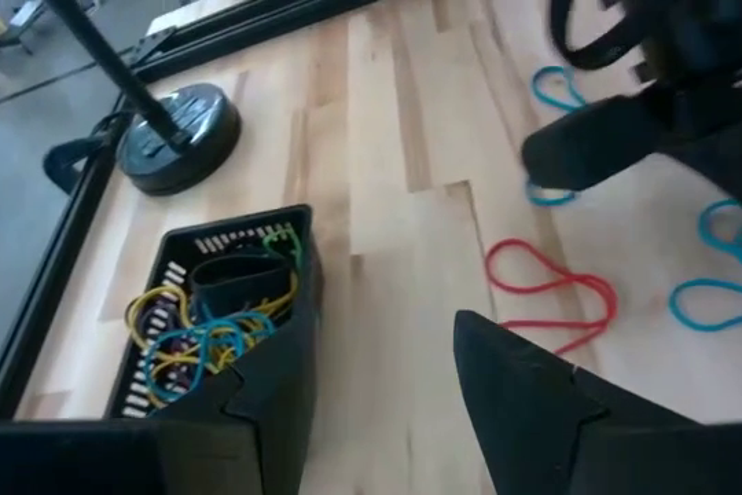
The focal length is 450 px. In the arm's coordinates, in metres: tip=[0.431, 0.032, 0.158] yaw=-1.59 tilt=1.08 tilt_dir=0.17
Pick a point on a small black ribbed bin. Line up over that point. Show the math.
Small black ribbed bin: pixel (213, 323)
Spot straight below the gripper: (468, 473)
Offset right in the picture ≈ -0.120 m
Offset up in the picture ≈ 0.073 m
Picture right, in the arm's axes = (cos(yaw), sin(yaw)) = (cos(-1.59), sin(-1.59)) = (-0.019, -1.000)
Picture up, in the arm's axes = (-sin(yaw), cos(yaw)) = (1.000, -0.019)
Move = offset right · picture right + offset up · picture up = -0.120 · (-0.019, -1.000) + 0.073 · (1.000, -0.019) = (0.075, 0.119) m
Target = tip + move = (0.431, 0.032) + (0.075, 0.119) = (0.506, 0.151) m
Distance to move = √(0.075² + 0.119²) = 0.141 m
Lined up before moving (within 0.02 m)? 0.141 ≥ 0.02, so no
